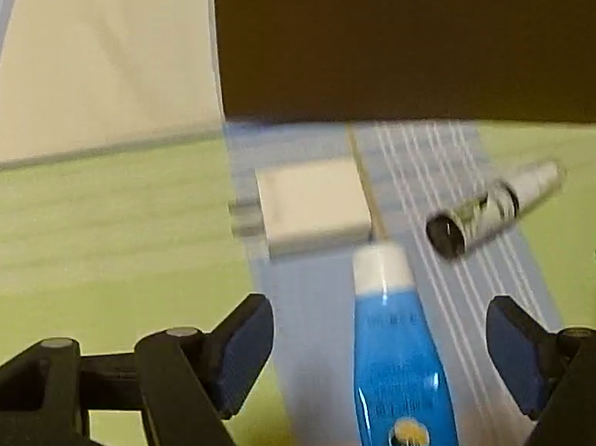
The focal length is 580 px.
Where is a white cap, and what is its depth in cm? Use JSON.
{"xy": [382, 270], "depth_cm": 25.6}
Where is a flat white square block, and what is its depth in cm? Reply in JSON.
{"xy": [314, 209], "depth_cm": 26.9}
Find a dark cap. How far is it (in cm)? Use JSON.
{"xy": [444, 235], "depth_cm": 28.5}
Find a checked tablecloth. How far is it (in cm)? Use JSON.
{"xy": [8, 110], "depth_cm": 29.3}
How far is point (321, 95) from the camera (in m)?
0.305
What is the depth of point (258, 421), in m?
0.235
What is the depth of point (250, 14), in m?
0.247
